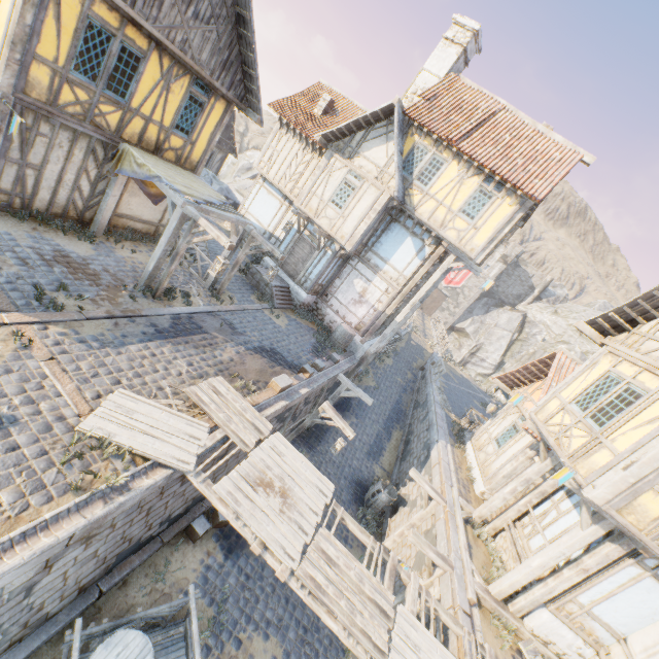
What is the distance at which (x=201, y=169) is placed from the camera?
495 inches

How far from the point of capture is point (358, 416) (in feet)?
59.6

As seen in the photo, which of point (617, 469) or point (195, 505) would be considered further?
point (195, 505)

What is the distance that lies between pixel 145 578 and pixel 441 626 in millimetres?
6824

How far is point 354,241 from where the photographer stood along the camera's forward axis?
49.9 ft

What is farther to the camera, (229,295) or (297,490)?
(229,295)

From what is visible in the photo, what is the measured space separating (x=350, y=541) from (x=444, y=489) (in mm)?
3814

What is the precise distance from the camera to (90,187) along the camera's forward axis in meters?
10.1

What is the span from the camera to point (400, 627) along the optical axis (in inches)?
246

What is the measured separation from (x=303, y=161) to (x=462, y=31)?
29.7ft

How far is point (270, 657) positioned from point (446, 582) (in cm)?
459

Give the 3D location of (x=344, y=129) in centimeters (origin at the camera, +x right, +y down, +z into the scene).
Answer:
(67, -898, 1478)

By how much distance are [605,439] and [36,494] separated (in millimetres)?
10886

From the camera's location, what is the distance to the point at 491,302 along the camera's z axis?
4900cm

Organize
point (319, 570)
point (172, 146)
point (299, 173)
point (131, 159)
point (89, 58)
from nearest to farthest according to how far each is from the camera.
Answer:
point (319, 570), point (89, 58), point (131, 159), point (172, 146), point (299, 173)

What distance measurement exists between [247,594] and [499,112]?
1988 centimetres

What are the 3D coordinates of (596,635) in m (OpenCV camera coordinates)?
(6.58, 7.55, 8.12)

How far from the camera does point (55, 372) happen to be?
6230 mm

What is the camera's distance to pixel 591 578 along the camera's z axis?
311 inches

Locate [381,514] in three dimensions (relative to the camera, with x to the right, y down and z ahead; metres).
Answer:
(2.19, 7.79, 13.88)

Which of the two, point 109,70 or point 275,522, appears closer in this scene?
point 275,522

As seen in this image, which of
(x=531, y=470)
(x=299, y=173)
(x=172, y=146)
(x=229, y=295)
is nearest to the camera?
(x=531, y=470)

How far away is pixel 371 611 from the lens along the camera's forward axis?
20.1 feet
